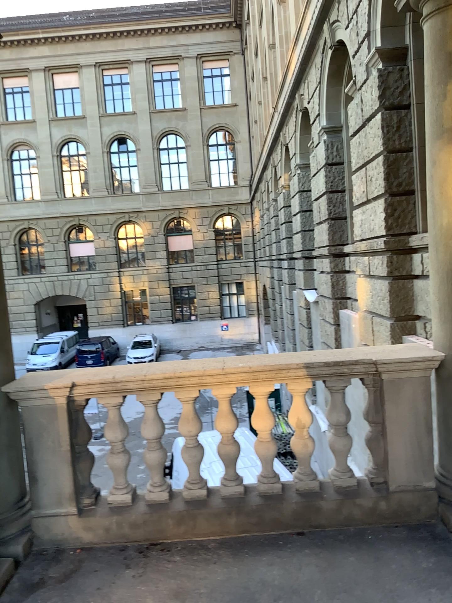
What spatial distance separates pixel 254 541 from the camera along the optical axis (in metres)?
2.82

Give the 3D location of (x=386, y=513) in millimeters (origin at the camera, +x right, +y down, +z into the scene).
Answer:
(938, 1272, 2906)

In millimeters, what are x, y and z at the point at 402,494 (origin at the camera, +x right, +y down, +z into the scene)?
(1040, 1169, 2922)

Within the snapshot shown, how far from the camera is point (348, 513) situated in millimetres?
2916

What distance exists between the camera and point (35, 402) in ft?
9.49

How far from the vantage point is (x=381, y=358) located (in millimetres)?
2838

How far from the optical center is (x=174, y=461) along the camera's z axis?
9.86ft

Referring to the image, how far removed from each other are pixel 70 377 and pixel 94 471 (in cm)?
60

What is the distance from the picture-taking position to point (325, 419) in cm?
298

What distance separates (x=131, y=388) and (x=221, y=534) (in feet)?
3.23

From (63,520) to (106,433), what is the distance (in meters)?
0.55

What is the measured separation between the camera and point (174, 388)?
294 centimetres

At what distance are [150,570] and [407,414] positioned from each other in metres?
1.66

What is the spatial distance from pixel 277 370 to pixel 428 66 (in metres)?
1.96

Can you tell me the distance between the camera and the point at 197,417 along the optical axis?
2973 mm

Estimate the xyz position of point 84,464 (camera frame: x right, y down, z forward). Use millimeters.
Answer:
(-848, 1022, 3018)

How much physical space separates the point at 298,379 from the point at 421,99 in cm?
184

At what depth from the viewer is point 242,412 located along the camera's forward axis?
2.97m
